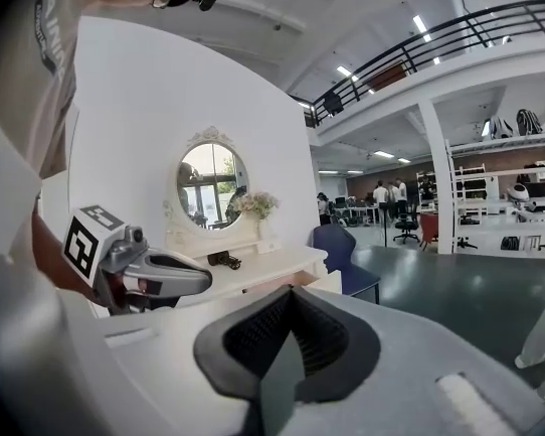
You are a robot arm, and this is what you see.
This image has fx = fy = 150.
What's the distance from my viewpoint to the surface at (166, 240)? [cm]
81 cm
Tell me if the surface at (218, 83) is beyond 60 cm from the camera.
yes
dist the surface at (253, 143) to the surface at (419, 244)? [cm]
375 cm
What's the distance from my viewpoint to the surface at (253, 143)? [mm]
1039 mm
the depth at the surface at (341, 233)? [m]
1.26 m
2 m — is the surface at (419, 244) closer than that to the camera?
no
